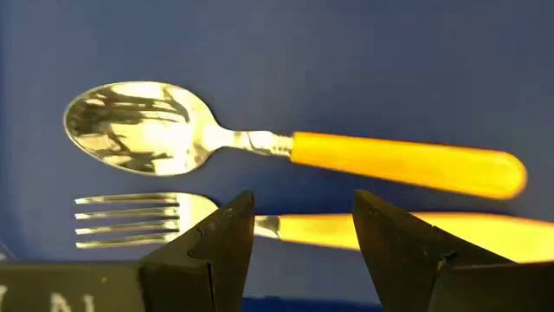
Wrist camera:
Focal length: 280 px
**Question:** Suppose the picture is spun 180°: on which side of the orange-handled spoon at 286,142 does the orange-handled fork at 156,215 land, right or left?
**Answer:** right

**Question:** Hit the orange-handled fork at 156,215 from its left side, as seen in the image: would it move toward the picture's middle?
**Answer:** yes

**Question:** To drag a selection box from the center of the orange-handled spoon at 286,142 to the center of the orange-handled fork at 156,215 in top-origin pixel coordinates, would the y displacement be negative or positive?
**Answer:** positive

